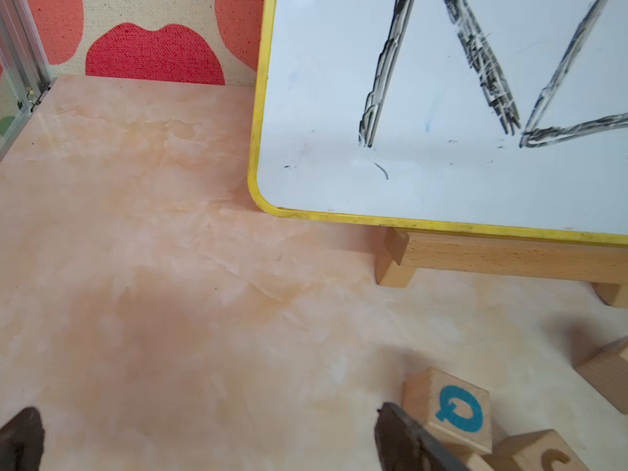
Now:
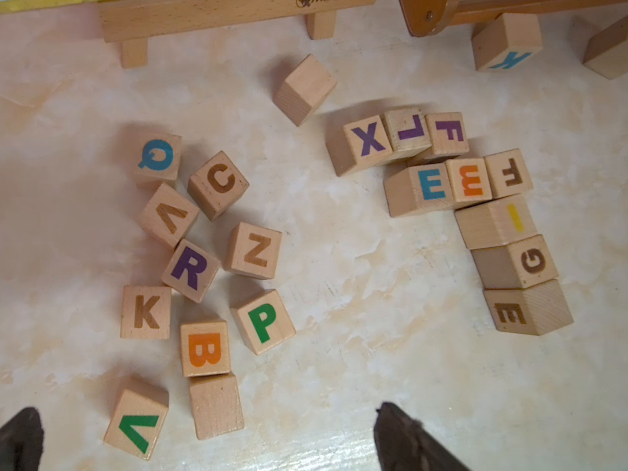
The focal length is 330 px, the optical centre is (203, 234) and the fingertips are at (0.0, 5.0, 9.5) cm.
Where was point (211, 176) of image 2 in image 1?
[547, 465]
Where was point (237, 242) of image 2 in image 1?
out of view
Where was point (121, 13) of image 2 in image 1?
[432, 245]
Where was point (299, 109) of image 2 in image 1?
out of view
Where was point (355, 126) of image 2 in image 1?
out of view
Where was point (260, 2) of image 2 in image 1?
[591, 265]
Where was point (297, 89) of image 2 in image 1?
out of view
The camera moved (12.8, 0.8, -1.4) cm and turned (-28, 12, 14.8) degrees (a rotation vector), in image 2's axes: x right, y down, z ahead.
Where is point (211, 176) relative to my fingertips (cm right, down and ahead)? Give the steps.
Same point in image 1: (547, 465)
Lens distortion: small
With the camera's turn undone = (547, 465) rotated by (28, -12, -14.8) degrees = (415, 199)
Parallax in x = 415 - 211 = 204 px
Pixels from centre = 415 - 203 = 212 px
Depth = (focal length * move right - pixels from centre * move ahead) / parallax = (330 * 12.8 - 212 * (-1.4)) / 204 = (4224 - (-296.8)) / 204 = 4520.8 / 204 = 22.2 cm
Right of the camera ≈ 0.5 cm
Down from the camera ≈ -3.6 cm
From the fingertips = (right, down, depth) - fingertips = (0.5, -3.6, 22.2) - (0.0, 5.0, 9.5) = (0.5, -8.6, 12.7) cm
Between the fingers? no
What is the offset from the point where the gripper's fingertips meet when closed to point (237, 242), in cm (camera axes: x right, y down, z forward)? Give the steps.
Same point in image 1: out of view, so can't triangulate
Estimated depth ≈ 21.4 cm
Right of the camera = (x - centre x) * depth / focal length = (237 - 203) * 21.4 / 330 = 2.2 cm
Down from the camera = (y - centre y) * depth / focal length = (242 - 234) * 21.4 / 330 = 0.5 cm
From the fingertips = (right, down, depth) - fingertips = (2.2, 0.5, 21.4) - (0.0, 5.0, 9.5) = (2.2, -4.5, 11.9) cm
Between the fingers? no
